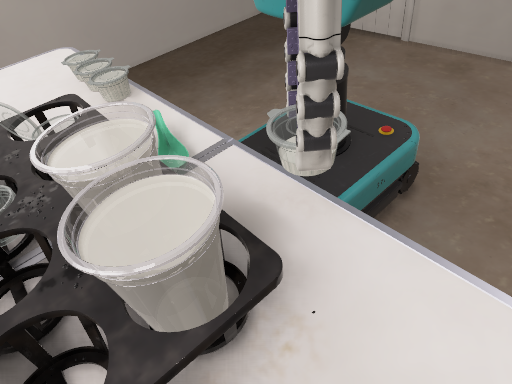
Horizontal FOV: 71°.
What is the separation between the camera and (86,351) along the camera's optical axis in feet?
0.840

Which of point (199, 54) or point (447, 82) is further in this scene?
point (199, 54)

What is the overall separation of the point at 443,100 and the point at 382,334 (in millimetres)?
1751

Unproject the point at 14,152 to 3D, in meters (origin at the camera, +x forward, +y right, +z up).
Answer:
(0.388, -0.261, 0.043)

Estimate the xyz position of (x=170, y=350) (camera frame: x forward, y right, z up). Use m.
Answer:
(0.203, -0.048, -0.089)

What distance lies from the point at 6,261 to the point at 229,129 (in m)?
1.505

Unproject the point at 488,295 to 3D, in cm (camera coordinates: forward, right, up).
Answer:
(25.1, 16.2, -7.2)

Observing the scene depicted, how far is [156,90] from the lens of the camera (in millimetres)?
2203

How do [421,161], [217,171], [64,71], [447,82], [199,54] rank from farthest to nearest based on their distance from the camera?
[199,54] > [447,82] > [421,161] > [64,71] > [217,171]

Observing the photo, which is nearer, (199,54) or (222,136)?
(222,136)

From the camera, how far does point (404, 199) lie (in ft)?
4.177

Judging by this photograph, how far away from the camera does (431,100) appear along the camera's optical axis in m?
1.717

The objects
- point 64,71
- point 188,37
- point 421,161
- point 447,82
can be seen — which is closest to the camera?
point 64,71

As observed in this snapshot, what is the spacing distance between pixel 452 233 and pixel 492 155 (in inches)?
18.15

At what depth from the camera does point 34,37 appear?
2085mm

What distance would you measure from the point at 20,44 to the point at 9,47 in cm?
5.9

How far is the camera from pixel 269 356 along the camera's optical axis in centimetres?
24.0

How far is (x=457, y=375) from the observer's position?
0.217 metres

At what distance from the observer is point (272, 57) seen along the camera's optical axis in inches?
92.03

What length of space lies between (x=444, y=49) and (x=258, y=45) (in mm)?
1179

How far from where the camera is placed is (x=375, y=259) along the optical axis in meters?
0.285

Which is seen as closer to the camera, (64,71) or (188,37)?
(64,71)

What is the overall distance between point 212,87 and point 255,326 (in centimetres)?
202.3
